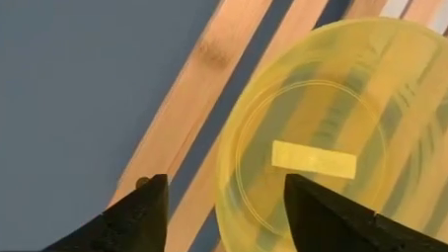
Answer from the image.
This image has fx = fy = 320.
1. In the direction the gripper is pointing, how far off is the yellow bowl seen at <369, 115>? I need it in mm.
74
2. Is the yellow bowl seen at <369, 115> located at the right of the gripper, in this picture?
Yes.
